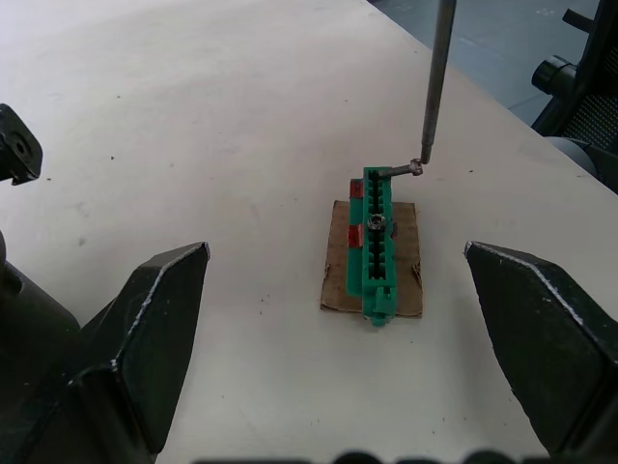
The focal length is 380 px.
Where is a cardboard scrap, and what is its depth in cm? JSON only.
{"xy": [335, 299], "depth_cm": 10.6}
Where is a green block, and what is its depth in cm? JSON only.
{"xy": [372, 273], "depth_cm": 10.0}
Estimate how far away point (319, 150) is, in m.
0.149
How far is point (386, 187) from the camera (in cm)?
11.3
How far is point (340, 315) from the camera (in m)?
0.104
